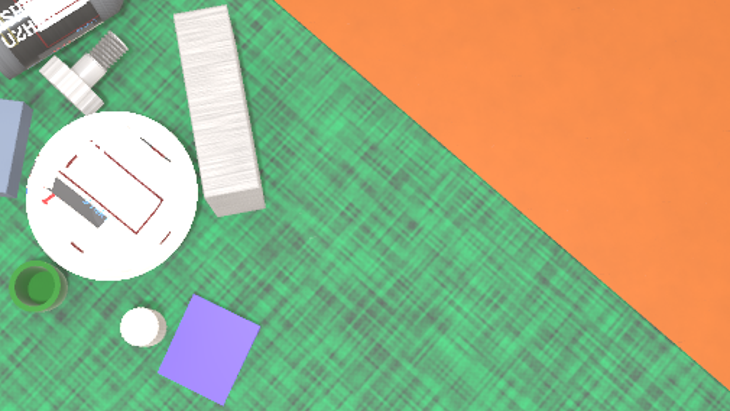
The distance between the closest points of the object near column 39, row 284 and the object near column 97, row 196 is 0.5 inches.
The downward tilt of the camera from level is 79 degrees.
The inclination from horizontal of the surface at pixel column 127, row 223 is 0 degrees.
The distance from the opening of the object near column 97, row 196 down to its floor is 1.5 inches.
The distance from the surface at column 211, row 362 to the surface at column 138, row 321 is 2.4 inches.
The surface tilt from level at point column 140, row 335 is 1 degree.
